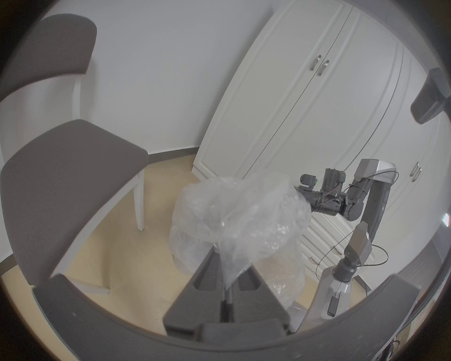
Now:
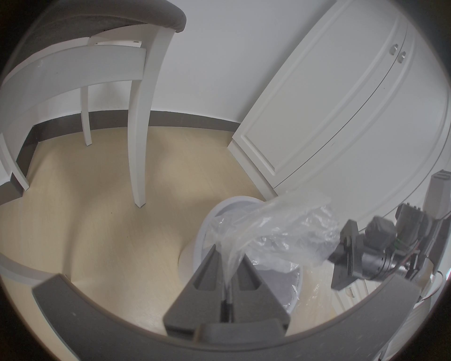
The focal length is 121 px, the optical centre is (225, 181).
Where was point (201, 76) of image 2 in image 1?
[159, 124]
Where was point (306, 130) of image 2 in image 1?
[241, 153]
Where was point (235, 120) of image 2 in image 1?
[194, 145]
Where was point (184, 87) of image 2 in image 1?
[149, 136]
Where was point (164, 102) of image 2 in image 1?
hidden
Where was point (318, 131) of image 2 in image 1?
[249, 153]
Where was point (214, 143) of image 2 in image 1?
[181, 171]
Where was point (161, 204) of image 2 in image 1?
[154, 226]
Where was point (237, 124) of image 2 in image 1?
[197, 148]
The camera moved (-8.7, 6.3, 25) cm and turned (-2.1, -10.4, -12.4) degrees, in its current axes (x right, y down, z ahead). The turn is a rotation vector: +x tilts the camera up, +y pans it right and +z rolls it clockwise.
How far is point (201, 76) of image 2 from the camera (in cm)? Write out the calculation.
Match in image 1: (159, 124)
Lens distortion: too large to triangulate
Estimated depth ≈ 48.5 cm
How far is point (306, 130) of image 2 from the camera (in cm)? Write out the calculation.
Match in image 1: (241, 153)
Lens distortion: too large to triangulate
Estimated depth ≈ 43.7 cm
